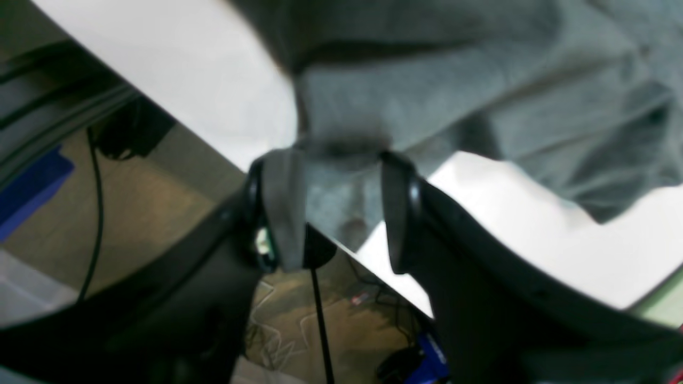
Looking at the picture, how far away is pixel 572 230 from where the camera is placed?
18.9 cm

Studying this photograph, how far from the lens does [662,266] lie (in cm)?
24.0

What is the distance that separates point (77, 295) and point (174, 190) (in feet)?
1.933

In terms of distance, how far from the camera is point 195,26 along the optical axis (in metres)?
0.102

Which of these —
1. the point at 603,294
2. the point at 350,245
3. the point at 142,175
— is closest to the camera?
the point at 350,245

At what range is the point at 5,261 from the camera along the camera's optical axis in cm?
87.7

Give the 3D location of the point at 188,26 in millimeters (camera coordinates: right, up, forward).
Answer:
(-54, 58, 102)

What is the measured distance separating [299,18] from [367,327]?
142.8cm

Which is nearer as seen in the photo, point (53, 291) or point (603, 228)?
point (603, 228)

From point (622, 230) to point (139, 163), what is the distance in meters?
1.002

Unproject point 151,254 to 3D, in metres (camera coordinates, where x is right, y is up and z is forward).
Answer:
(-0.650, -0.210, 0.989)

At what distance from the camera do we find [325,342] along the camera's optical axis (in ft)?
2.557

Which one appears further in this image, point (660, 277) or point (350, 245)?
point (660, 277)

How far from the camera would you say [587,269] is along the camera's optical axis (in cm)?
21.7

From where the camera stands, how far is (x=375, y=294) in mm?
1240

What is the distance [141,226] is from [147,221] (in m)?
0.029

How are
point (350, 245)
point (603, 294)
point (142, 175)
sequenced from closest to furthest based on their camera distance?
point (350, 245)
point (603, 294)
point (142, 175)

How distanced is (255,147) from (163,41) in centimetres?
4.9

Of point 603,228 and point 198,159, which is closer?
point 603,228

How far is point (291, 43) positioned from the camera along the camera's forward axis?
4.27 inches

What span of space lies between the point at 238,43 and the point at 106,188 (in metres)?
0.984

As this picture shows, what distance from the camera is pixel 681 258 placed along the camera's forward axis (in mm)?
238

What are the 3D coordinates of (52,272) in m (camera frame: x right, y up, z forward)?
(-0.964, -0.267, 0.957)
